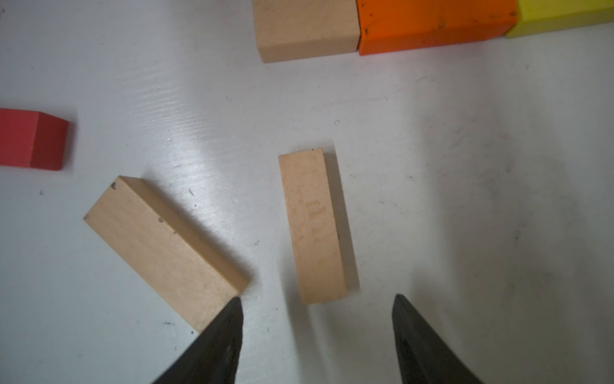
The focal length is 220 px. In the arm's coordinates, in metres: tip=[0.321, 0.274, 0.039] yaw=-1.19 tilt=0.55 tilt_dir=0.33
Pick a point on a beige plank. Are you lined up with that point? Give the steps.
Beige plank: at (314, 235)
Where the gripper would land: (310, 295)
Error right in the image ≈ 0.002 m
Error up in the image ≈ 0.029 m
Image right, in the arm's axes = (cos(yaw), sin(yaw)) = (cos(-1.19), sin(-1.19)) = (0.372, -0.928)
Image up, in the arm's axes = (-sin(yaw), cos(yaw)) = (0.928, 0.372)
Move = error right * image right + error up * image up = 0.002 * (0.372, -0.928) + 0.029 * (0.928, 0.372) = (0.028, 0.009) m
Goal = tip + move = (0.321, 0.274) + (0.028, 0.009) = (0.349, 0.283) m
Distance to move = sqrt(0.028^2 + 0.009^2) = 0.029 m
Lined up (within 0.02 m)? 0.029 >= 0.02, so no
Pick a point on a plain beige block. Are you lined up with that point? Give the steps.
Plain beige block: at (301, 28)
Where the gripper would land: (310, 295)
Error right in the image ≈ -0.006 m
Error up in the image ≈ 0.137 m
Image right, in the arm's axes = (cos(yaw), sin(yaw)) = (cos(-1.19), sin(-1.19)) = (0.372, -0.928)
Image up, in the arm's axes = (-sin(yaw), cos(yaw)) = (0.928, 0.372)
Move = error right * image right + error up * image up = -0.006 * (0.372, -0.928) + 0.137 * (0.928, 0.372) = (0.125, 0.057) m
Goal = tip + move = (0.321, 0.274) + (0.125, 0.057) = (0.446, 0.331) m
Distance to move = sqrt(0.125^2 + 0.057^2) = 0.137 m
Lined up (within 0.02 m)? 0.137 >= 0.02, so no
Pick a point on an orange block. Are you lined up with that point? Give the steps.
Orange block: at (399, 24)
Where the gripper would land: (310, 295)
Error right in the image ≈ 0.050 m
Error up in the image ≈ 0.138 m
Image right, in the arm's axes = (cos(yaw), sin(yaw)) = (cos(-1.19), sin(-1.19)) = (0.372, -0.928)
Image up, in the arm's axes = (-sin(yaw), cos(yaw)) = (0.928, 0.372)
Move = error right * image right + error up * image up = 0.050 * (0.372, -0.928) + 0.138 * (0.928, 0.372) = (0.147, 0.005) m
Goal = tip + move = (0.321, 0.274) + (0.147, 0.005) = (0.468, 0.279) m
Distance to move = sqrt(0.147^2 + 0.005^2) = 0.147 m
Lined up (within 0.02 m)? 0.147 >= 0.02, so no
